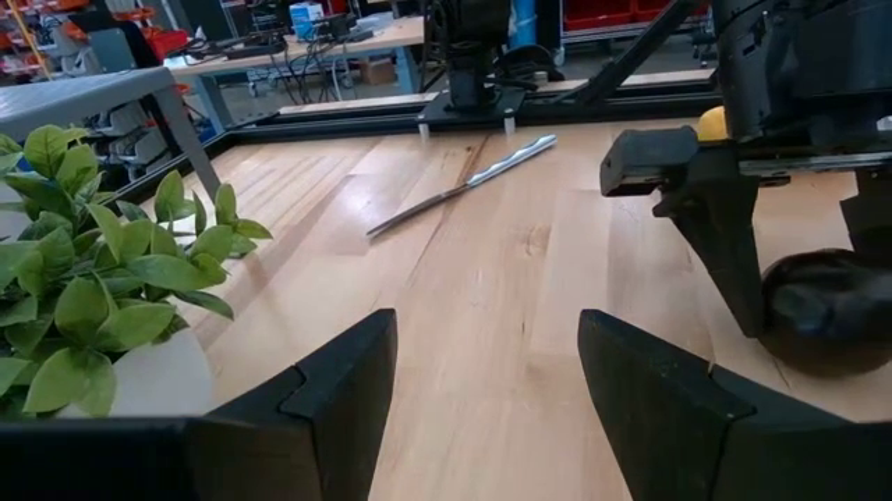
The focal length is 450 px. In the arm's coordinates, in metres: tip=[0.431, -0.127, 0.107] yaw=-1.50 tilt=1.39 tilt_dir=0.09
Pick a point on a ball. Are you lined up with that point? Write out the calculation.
Ball: at (829, 306)
Spot straight below the gripper: below the picture
Error right in the picture ~ 0.145 m
Error up in the picture ~ 0.069 m
Picture right, in the arm's axes = (cos(yaw), sin(yaw)) = (cos(-1.50), sin(-1.50)) = (0.071, -0.997)
Picture up, in the arm's axes = (-sin(yaw), cos(yaw)) = (0.997, 0.071)
Move = error right * picture right + error up * picture up = 0.145 * (0.071, -0.997) + 0.069 * (0.997, 0.071) = (0.079, -0.140) m
Goal = tip + move = (0.431, -0.127) + (0.079, -0.140) = (0.510, -0.267) m
Length of the move = sqrt(0.079**2 + (-0.140)**2) = 0.161 m
Lined up (within 0.02 m)? 0.161 >= 0.02, so no
